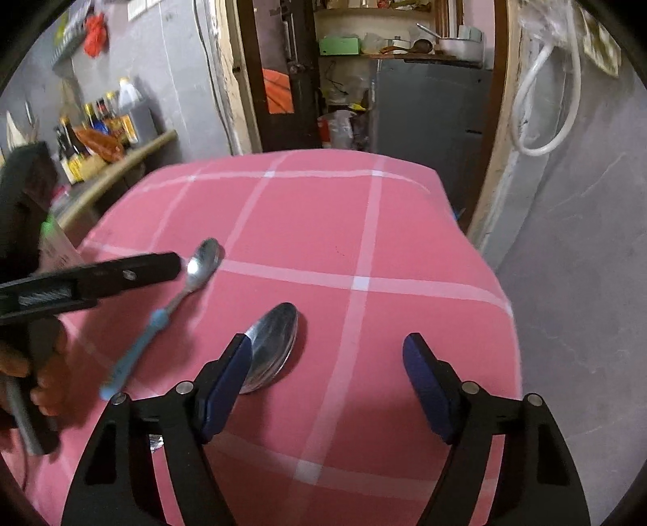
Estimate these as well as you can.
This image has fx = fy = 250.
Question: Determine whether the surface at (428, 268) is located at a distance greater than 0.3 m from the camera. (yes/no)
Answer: No.

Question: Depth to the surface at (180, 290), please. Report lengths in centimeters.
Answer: 16.6

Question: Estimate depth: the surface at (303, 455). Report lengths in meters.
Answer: 0.083

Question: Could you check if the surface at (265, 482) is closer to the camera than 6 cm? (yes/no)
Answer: No.

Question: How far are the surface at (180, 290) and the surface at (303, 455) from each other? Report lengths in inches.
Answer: 5.7

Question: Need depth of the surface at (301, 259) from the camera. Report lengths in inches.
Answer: 6.4

